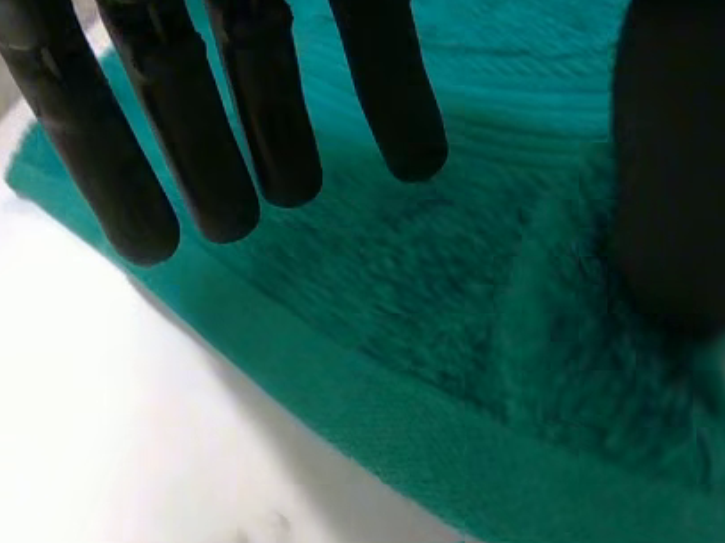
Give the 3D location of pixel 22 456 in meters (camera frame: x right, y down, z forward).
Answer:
(-0.100, 0.055, 0.202)

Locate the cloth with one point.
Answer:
(492, 321)

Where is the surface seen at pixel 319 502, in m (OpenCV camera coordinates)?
(-0.008, 0.043, 0.129)

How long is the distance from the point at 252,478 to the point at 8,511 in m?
0.090

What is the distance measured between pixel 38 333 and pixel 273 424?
14.3 centimetres

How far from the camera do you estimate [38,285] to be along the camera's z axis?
0.281 meters

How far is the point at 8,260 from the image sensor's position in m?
0.324

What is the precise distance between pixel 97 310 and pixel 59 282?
4.6 centimetres

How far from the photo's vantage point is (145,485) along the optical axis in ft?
0.531

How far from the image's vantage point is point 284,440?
145mm

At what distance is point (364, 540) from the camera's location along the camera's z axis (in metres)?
0.119

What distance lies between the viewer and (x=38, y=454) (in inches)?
7.76

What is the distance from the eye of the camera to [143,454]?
0.555 feet

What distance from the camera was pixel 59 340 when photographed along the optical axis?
236mm
